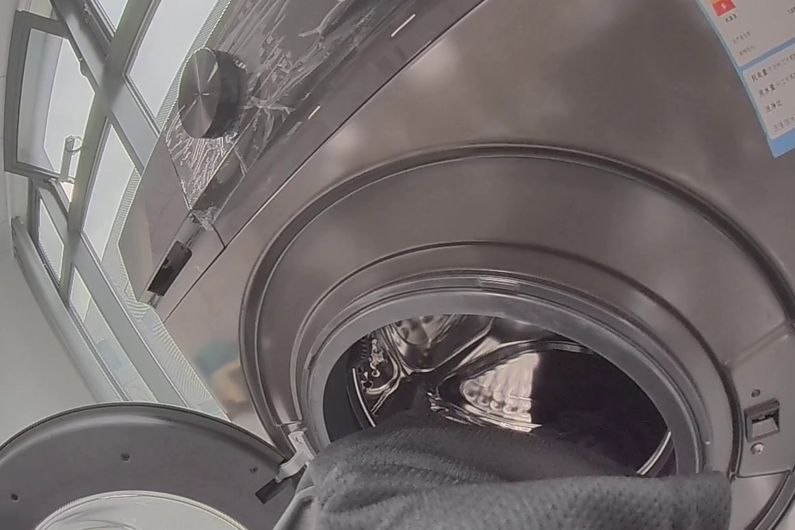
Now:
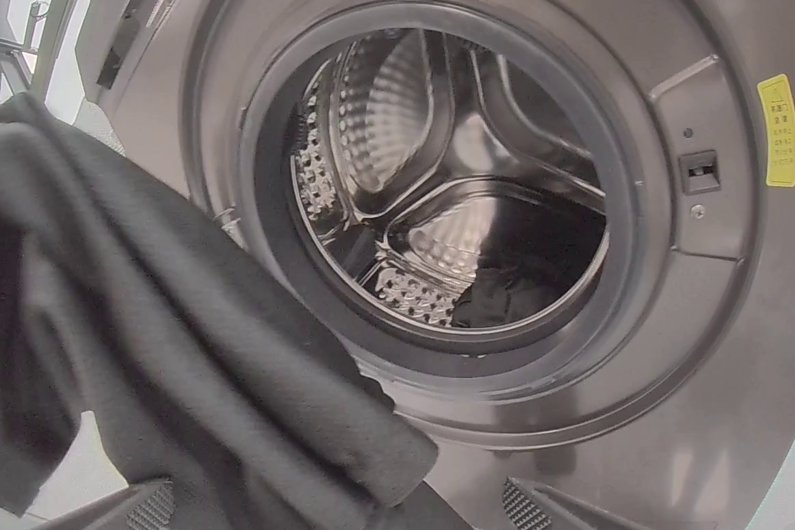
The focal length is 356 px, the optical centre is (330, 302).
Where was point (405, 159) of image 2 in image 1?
[452, 322]
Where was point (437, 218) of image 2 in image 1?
[488, 372]
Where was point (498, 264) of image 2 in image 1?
[557, 424]
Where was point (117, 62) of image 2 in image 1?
[169, 274]
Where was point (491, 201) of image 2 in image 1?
[538, 356]
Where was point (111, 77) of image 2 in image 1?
[163, 286]
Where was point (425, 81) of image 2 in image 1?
hidden
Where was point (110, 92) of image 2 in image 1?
[163, 298]
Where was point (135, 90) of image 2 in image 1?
[190, 306]
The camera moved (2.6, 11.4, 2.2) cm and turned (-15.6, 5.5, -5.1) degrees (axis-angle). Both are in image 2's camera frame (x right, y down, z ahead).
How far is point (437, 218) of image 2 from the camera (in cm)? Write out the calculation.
In image 1: (488, 372)
Lens distortion: too large to triangulate
Depth ≈ 54.1 cm
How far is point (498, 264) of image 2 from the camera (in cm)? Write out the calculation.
In image 1: (557, 424)
Lens distortion: too large to triangulate
Depth ≈ 43.9 cm
